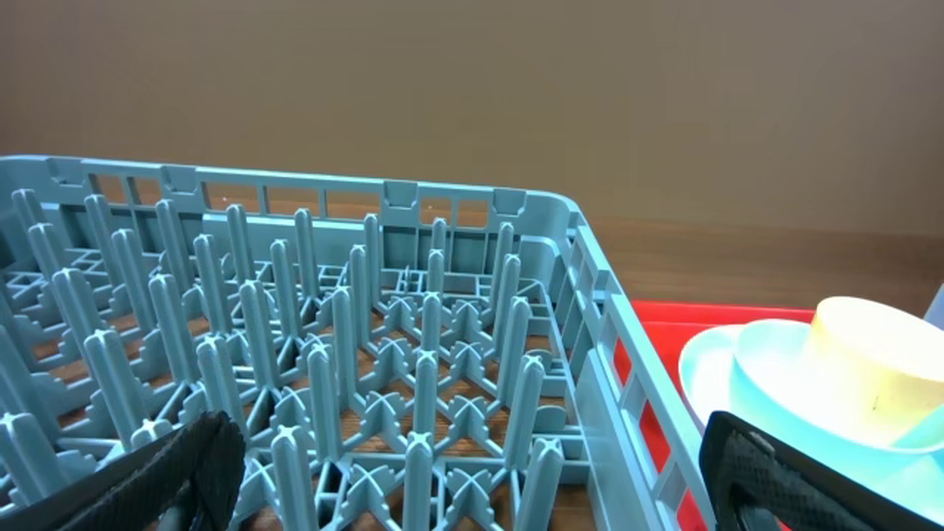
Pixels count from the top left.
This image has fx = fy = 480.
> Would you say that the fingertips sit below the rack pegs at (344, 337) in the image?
yes
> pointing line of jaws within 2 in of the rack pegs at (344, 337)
no
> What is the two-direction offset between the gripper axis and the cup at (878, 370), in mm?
221 mm to the right, then 92 mm down
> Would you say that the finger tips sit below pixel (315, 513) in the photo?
no
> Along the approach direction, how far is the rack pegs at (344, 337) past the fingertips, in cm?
roughly 17.2 cm
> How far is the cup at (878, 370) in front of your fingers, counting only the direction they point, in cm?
roughly 13.6 cm
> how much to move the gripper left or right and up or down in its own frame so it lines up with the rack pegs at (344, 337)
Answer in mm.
78 mm to the left, then 94 mm down
